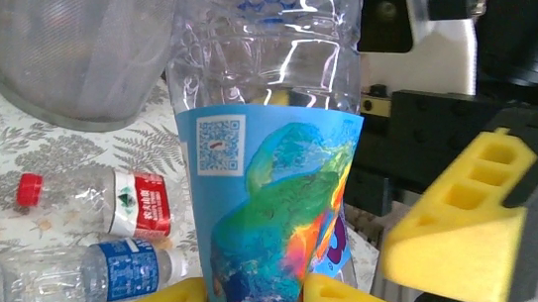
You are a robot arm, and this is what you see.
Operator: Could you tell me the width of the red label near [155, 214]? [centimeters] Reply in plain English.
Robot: The breadth of the red label near [155, 214] is about 3.3 centimeters.
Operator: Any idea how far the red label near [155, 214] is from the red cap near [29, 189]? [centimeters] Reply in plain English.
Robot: The estimated distance from the red cap near [29, 189] to the red label near [155, 214] is 12.6 centimeters.
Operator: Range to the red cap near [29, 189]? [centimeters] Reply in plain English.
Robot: The red cap near [29, 189] is at a depth of 36.3 centimeters.
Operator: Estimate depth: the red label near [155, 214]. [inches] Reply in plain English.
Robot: The distance between the lens and the red label near [155, 214] is 16.6 inches.
